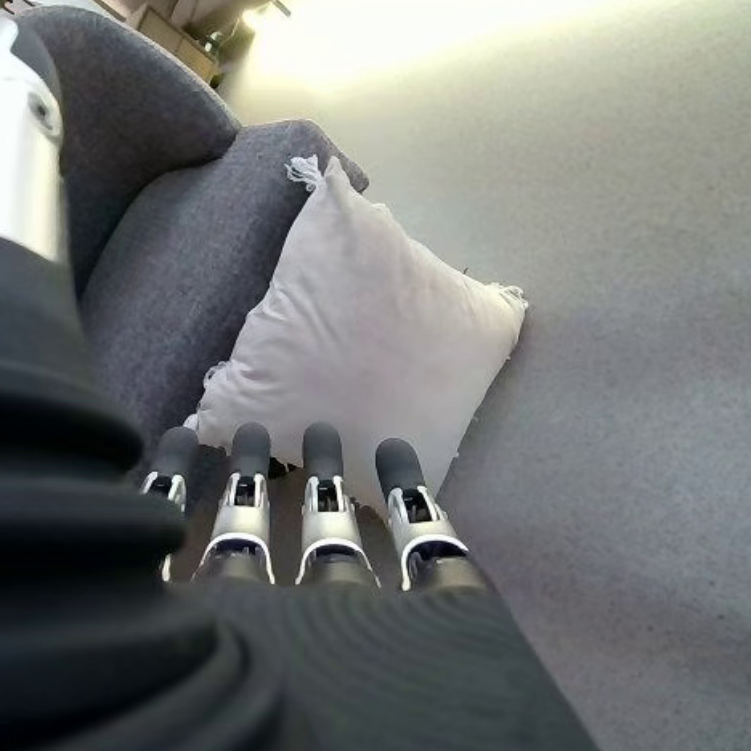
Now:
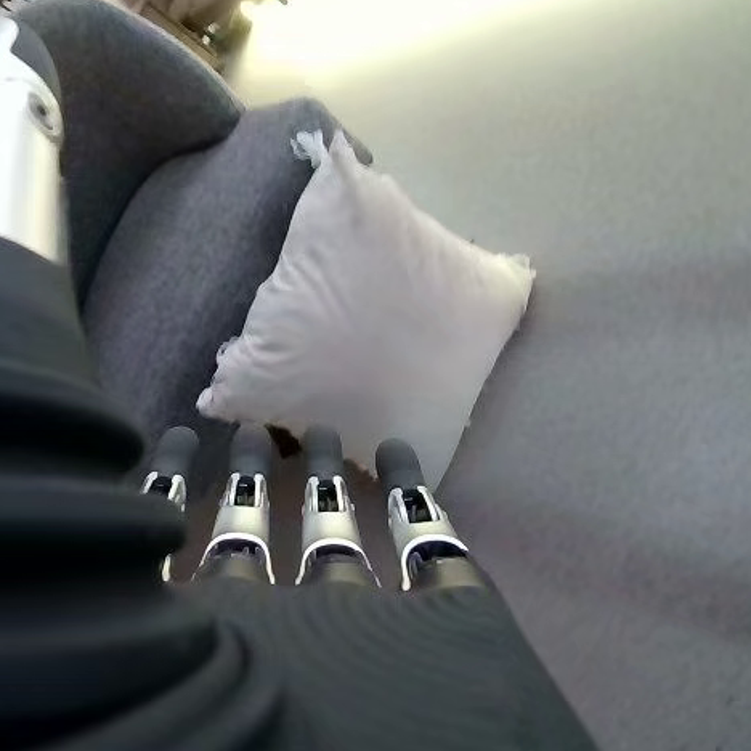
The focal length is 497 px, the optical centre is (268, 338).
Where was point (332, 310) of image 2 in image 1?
[321, 339]
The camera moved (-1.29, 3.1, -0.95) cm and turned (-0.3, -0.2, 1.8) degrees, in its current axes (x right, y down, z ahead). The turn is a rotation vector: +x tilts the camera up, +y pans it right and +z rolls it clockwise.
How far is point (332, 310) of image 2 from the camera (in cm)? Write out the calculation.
In image 1: (321, 339)
Lens distortion: small
Corrected for the turn = (321, 339) rotated by (0.3, 0.2, -1.8) degrees = (323, 335)
Shift in y = 335 - 310 = 25 px
Pixels from centre = 335 - 338 = -3 px
Depth = (focal length * move down - pixels from centre * move ahead) / shift = (497 * 3.1 - (-3) * (-0.95)) / 25 = (1540.7 - 2.85) / 25 = 1537.85 / 25 = 61.5 cm
